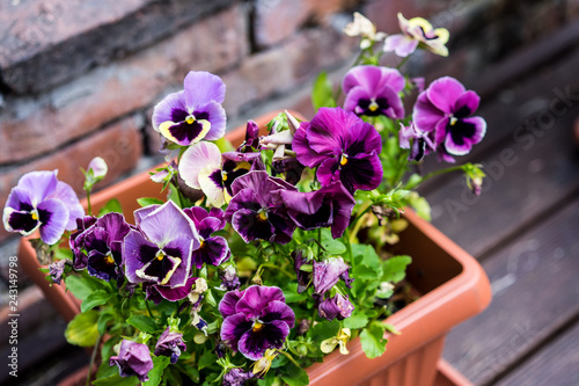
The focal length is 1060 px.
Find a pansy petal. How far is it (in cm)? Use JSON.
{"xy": [168, 224], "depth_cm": 73.2}
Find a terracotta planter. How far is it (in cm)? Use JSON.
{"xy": [415, 322], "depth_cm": 84.4}
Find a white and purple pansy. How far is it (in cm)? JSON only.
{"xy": [160, 247], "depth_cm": 73.6}
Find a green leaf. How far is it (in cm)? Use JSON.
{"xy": [116, 380], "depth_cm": 79.8}
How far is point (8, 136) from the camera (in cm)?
110.6
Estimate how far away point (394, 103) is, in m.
0.855
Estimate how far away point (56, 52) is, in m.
1.088
